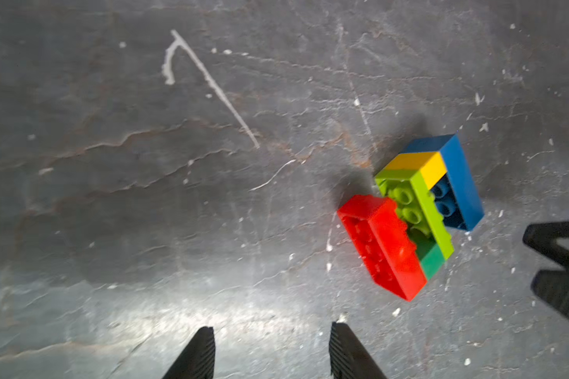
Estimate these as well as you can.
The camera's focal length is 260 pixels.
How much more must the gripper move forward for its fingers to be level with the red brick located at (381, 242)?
6.3 cm
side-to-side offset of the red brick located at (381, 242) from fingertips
right: 6.4 cm
